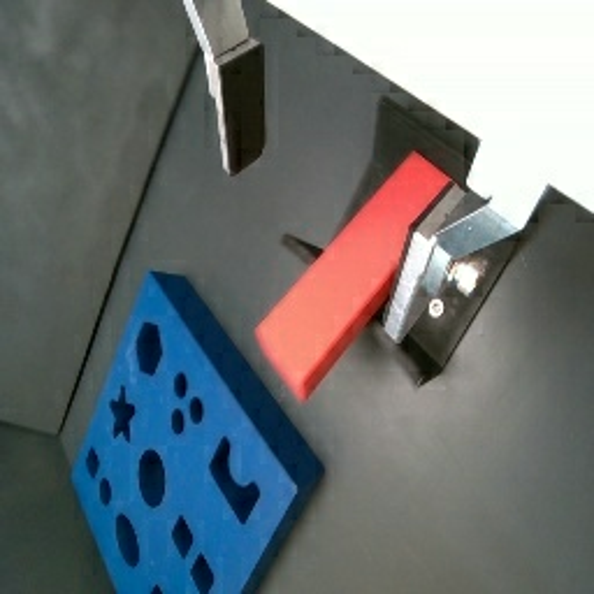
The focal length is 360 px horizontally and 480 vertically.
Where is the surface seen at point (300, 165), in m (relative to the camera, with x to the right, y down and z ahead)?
(0.010, -0.095, 0.345)

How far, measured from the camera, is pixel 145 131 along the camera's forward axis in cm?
43.5

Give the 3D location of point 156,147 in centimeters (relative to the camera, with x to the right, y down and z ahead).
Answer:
(-16.4, -14.0, 44.3)

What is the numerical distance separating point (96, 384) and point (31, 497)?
0.444 ft

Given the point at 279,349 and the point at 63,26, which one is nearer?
the point at 279,349

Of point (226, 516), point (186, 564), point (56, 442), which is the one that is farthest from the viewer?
point (56, 442)

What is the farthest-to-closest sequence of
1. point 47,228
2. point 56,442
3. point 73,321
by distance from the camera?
point 56,442 > point 73,321 > point 47,228

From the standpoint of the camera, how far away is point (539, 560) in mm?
236

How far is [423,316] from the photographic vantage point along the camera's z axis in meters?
0.274

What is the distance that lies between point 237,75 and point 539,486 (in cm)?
26.3

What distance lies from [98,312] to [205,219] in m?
0.207

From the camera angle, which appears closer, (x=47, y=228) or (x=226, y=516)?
(x=226, y=516)

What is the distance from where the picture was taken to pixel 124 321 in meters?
0.478

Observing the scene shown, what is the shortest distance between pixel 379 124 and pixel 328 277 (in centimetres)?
11.1

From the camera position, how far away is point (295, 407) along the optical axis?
0.337 metres

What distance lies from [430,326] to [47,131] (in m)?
0.442

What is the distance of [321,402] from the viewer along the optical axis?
1.062 ft

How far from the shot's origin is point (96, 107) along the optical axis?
0.417 meters

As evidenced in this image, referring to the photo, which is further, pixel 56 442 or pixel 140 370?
pixel 56 442

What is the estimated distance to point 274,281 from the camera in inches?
13.95

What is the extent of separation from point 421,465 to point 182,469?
0.213 metres

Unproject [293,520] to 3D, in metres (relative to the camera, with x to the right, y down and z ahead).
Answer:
(0.003, 0.149, 0.324)

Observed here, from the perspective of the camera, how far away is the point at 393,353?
0.230 meters
